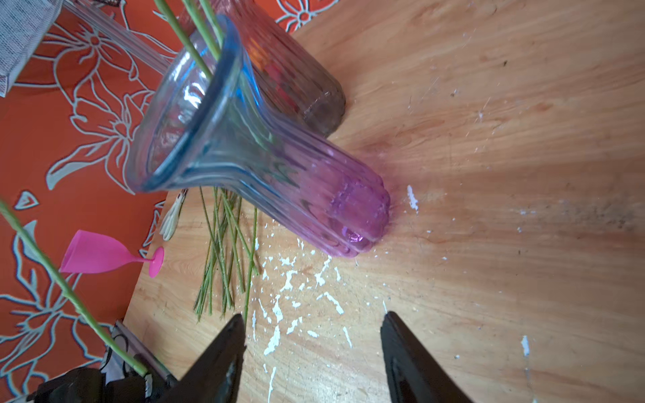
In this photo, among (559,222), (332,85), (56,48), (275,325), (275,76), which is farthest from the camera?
(56,48)

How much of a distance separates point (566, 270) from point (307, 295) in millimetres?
241

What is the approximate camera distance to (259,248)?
0.373 meters

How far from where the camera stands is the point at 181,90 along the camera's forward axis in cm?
15.6

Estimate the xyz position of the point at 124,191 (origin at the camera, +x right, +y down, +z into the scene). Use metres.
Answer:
(-0.562, -0.008, 0.666)

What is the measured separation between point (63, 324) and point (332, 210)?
790mm

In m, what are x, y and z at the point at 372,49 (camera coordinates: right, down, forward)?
(0.092, -0.220, 0.365)

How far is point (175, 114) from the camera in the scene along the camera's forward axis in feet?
0.513

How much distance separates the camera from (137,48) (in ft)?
2.284

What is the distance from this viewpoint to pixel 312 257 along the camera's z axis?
0.305m

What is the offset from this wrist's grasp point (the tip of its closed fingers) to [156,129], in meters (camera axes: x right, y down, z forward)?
(-0.106, -0.092, 0.058)

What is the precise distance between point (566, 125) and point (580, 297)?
0.131m

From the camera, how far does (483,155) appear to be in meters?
0.222

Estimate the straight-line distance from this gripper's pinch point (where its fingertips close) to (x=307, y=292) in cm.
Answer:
20.9

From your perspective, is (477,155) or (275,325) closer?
(477,155)

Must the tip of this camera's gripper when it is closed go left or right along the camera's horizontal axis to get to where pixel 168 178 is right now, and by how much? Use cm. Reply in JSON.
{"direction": "left", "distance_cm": 6.6}

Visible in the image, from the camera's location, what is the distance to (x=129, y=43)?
26.86 inches

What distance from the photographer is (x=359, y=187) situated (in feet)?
0.686

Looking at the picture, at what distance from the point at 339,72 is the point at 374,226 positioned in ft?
0.933

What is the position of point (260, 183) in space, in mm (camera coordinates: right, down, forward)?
(-35, -7, 148)

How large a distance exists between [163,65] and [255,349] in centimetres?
85.2

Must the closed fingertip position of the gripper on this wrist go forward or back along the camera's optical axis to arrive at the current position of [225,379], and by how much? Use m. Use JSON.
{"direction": "back", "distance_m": 0.021}

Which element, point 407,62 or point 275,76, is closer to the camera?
point 275,76

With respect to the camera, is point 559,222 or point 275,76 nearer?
point 559,222

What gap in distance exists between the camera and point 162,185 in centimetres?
10.7

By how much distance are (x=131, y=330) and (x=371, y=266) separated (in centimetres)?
64.0

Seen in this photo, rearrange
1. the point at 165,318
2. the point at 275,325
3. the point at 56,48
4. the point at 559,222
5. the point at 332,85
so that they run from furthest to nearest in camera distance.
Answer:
the point at 56,48 → the point at 165,318 → the point at 332,85 → the point at 275,325 → the point at 559,222
